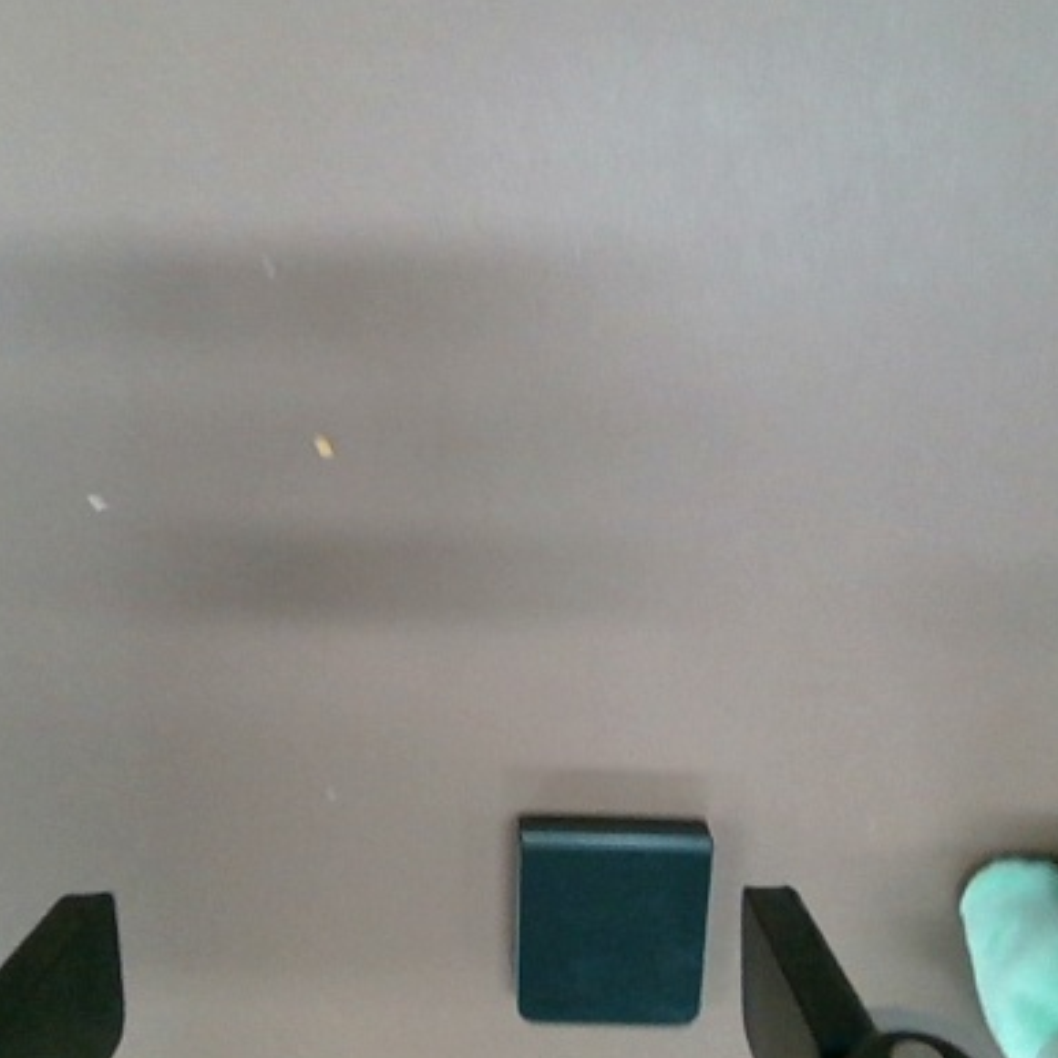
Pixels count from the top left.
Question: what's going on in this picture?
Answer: a gripper's two dark fingers are over a plain greyish surface with a dark teal square object, part of a mint green item at the right edge and a few tiny specks.

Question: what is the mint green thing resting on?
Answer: the plain greyish surface

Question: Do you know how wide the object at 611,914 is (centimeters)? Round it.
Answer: 7 cm

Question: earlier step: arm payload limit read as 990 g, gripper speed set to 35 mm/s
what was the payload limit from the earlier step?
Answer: 990 g

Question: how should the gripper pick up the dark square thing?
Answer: grip it gently by two opposite sides

